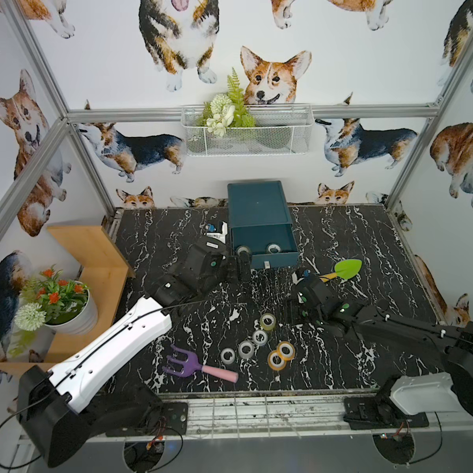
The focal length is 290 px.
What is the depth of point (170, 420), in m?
0.748
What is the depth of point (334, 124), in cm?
100.9
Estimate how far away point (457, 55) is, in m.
0.843
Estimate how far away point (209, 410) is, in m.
0.769
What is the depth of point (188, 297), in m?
0.523
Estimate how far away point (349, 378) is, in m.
0.820
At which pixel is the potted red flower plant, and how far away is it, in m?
(69, 308), 0.781 m
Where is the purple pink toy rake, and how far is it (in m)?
(189, 366), 0.838 m
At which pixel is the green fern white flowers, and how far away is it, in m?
(223, 112), 0.809 m
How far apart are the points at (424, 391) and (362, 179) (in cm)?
82.0
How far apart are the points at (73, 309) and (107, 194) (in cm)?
55.5
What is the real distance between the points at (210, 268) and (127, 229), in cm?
73.7
